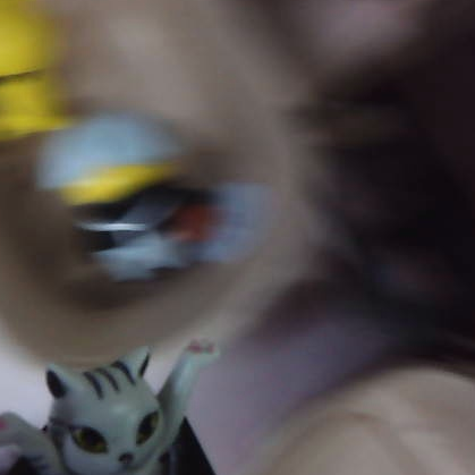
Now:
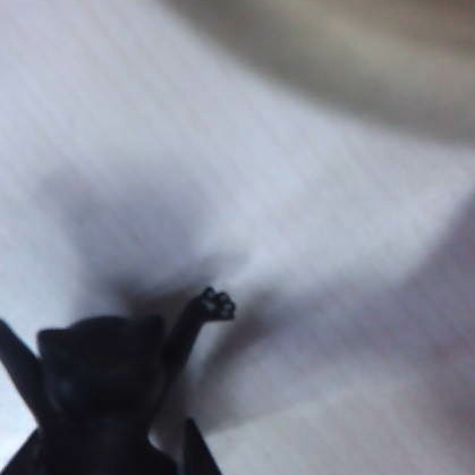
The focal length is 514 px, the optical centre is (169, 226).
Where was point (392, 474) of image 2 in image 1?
out of view
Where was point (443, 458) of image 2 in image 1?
out of view
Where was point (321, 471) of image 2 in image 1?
out of view
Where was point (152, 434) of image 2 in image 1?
out of view
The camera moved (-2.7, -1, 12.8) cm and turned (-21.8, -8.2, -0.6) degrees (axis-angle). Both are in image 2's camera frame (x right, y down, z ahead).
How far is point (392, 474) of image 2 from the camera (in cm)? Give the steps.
Match in image 1: out of view, so can't triangulate
Estimated depth ≈ 10.7 cm
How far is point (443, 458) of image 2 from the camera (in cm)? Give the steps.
Match in image 1: out of view, so can't triangulate
Estimated depth ≈ 10.4 cm
